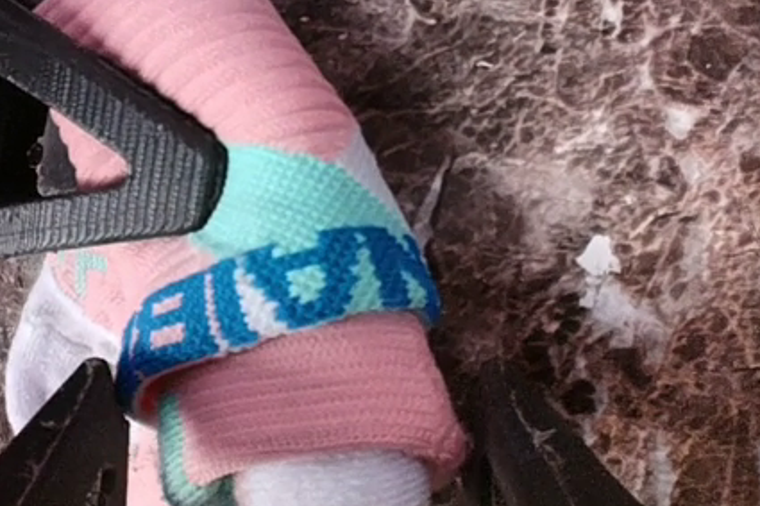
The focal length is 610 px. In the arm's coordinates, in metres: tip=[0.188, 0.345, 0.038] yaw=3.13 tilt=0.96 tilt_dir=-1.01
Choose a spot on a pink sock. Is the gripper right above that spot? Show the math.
Pink sock: pixel (317, 437)
Going straight down, the gripper lands at: (298, 380)
Offset right in the image ≈ 0.007 m
Offset up in the image ≈ -0.006 m
Image right, in the arm's axes = (cos(yaw), sin(yaw)) = (cos(3.13), sin(3.13)) = (-1.000, 0.012)
Image up, in the arm's axes = (-sin(yaw), cos(yaw)) = (-0.012, -1.000)
Move = offset right × image right + offset up × image up = 0.007 × (-1.000, 0.012) + (-0.006) × (-0.012, -1.000) = (-0.007, 0.006) m
New position = tip + move = (0.188, 0.345) + (-0.007, 0.006) = (0.181, 0.351) m
Distance to move = √((-0.007)² + 0.006²) = 0.009 m
Lined up (within 0.02 m)? 0.009 < 0.02, so yes
